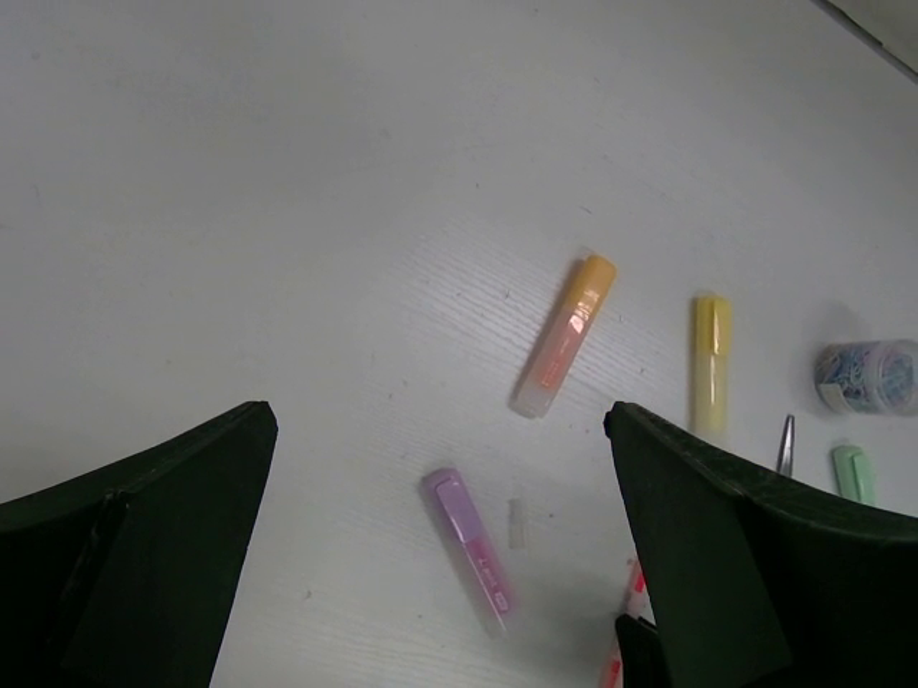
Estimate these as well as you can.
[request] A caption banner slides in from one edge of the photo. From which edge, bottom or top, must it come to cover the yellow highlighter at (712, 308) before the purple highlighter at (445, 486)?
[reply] top
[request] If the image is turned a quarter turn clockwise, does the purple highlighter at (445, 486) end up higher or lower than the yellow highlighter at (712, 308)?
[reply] higher
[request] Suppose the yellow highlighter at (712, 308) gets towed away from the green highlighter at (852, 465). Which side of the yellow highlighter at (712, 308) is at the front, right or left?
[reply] left
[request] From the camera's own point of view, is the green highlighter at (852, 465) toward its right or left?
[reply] right
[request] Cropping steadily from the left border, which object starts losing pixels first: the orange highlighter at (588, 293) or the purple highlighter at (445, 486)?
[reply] the purple highlighter
